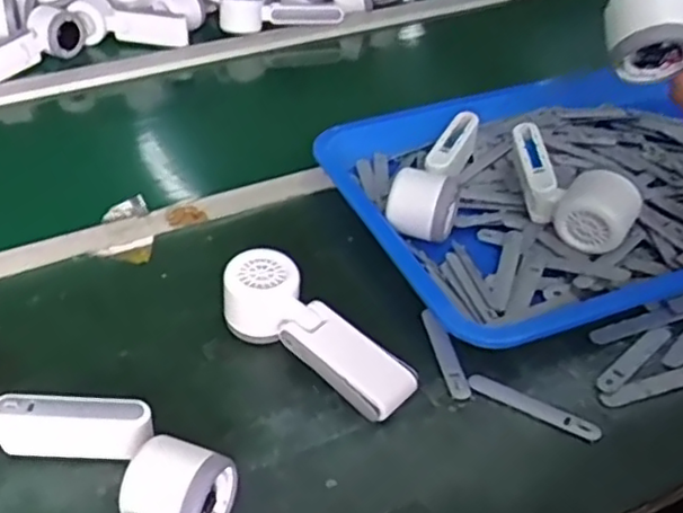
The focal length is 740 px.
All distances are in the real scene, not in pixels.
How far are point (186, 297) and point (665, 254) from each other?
0.411 meters

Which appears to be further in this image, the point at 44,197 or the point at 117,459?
the point at 44,197

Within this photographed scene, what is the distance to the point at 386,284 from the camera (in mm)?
633

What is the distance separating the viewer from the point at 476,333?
549mm

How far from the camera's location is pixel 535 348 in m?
0.576

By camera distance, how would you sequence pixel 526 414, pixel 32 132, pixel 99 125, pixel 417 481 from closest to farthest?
pixel 417 481 → pixel 526 414 → pixel 32 132 → pixel 99 125

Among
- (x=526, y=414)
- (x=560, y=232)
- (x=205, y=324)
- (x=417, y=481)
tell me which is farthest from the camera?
(x=560, y=232)

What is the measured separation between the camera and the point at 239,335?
57.8 centimetres

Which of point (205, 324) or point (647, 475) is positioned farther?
point (205, 324)

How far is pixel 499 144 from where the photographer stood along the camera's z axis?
2.544 feet

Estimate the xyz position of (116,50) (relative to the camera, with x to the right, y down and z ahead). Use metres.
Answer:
(-0.319, -0.290, 1.041)

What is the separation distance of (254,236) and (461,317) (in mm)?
216

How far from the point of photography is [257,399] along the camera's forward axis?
0.537 meters

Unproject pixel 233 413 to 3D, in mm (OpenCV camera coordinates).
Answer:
(-79, 115, 528)

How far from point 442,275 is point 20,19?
693mm

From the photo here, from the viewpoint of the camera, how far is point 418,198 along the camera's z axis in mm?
660

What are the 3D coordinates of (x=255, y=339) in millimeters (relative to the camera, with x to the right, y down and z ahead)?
(-68, 66, 573)

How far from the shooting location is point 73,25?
0.984 meters

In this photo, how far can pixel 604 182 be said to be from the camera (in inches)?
24.42

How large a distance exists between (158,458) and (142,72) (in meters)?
0.720

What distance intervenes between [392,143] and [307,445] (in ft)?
1.254

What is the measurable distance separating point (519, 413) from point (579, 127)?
0.407 metres

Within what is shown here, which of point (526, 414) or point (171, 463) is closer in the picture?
point (171, 463)
